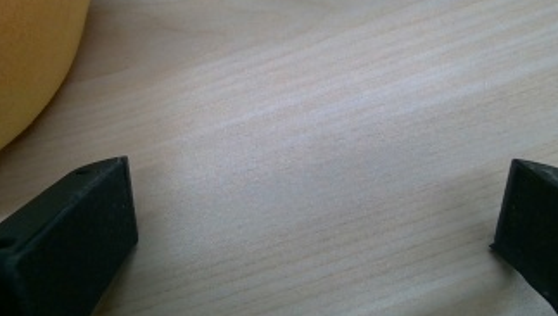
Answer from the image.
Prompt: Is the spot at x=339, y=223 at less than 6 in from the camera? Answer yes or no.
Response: Yes.

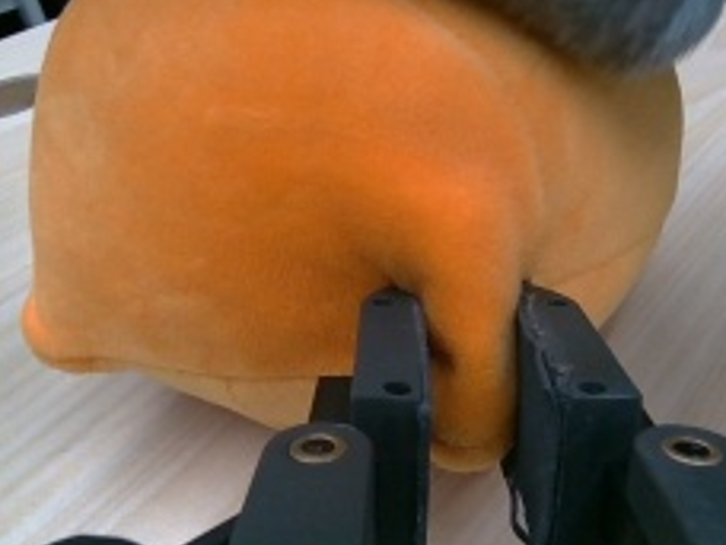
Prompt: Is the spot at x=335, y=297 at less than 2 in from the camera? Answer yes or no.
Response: No.

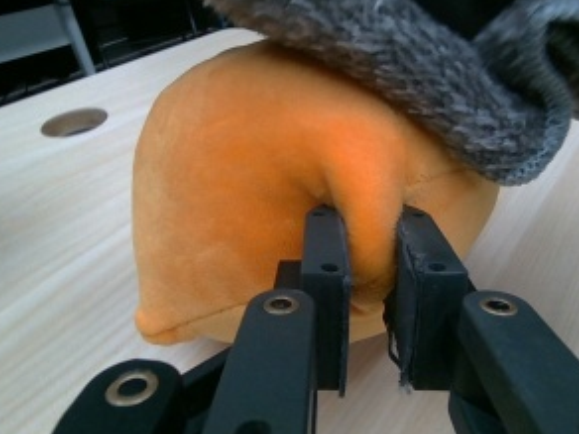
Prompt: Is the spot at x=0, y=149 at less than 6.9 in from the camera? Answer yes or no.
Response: No.

